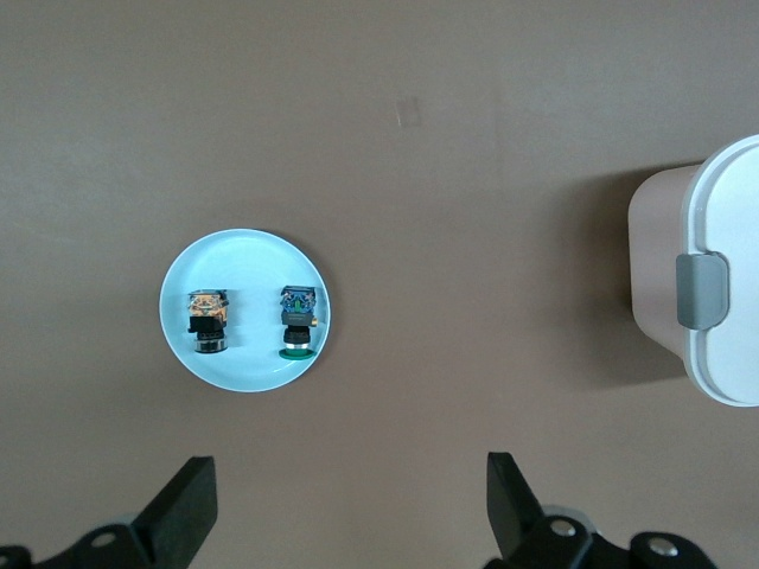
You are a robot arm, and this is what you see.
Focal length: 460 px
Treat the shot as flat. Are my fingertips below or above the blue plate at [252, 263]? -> below
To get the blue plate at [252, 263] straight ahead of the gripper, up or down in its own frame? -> up
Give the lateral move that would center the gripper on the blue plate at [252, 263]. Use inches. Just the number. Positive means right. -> -5.4
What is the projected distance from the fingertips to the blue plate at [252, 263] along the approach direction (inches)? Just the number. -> 13.8
